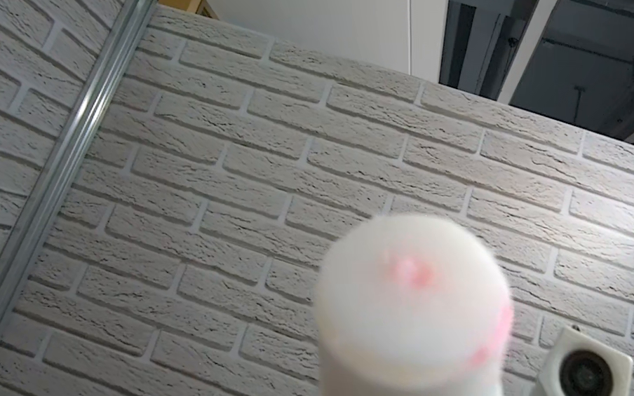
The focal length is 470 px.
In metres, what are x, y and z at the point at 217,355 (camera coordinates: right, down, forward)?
(-0.130, 0.204, 0.723)

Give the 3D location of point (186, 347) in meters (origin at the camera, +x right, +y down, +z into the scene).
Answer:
(-0.173, 0.194, 0.734)

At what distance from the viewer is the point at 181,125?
799mm

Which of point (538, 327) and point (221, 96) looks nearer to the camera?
point (538, 327)

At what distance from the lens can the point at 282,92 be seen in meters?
0.770

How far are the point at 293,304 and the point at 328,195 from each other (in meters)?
0.154

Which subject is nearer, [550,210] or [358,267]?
[358,267]

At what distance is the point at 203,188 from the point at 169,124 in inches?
4.66

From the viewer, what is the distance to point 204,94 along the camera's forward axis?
0.801 meters

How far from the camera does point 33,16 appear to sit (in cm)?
69.9

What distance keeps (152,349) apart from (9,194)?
29.0 cm

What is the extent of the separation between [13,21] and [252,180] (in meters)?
0.353

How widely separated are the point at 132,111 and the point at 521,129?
2.027 feet

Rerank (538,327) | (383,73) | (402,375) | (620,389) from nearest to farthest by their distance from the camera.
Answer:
1. (402,375)
2. (620,389)
3. (538,327)
4. (383,73)

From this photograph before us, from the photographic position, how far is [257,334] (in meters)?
0.715

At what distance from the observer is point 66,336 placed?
77.7 cm

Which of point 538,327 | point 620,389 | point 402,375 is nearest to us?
point 402,375

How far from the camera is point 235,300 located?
730 millimetres

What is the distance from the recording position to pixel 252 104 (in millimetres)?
779

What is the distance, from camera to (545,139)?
0.663 metres

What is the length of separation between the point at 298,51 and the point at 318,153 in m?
0.167

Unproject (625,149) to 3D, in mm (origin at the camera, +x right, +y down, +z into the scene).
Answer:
(466, -66, 637)

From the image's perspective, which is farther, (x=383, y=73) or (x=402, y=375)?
(x=383, y=73)
